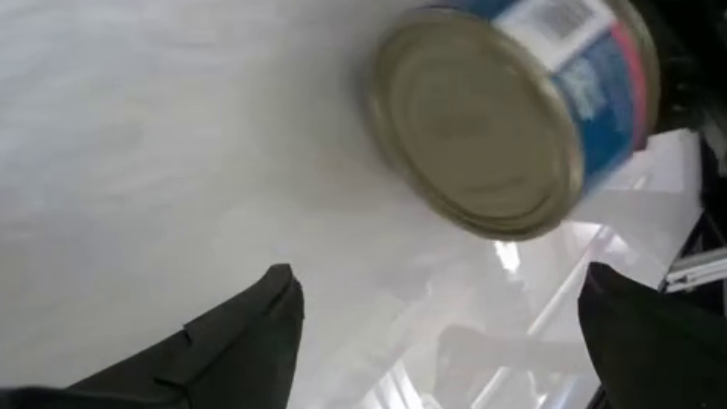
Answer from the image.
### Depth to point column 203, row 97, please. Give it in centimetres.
13.8

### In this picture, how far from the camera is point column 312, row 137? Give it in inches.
6.4

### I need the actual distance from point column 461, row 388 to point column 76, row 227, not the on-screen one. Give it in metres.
0.177

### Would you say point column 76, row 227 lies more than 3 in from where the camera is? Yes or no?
Yes

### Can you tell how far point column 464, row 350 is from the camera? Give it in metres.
0.228

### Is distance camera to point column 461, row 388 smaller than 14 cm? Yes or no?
No

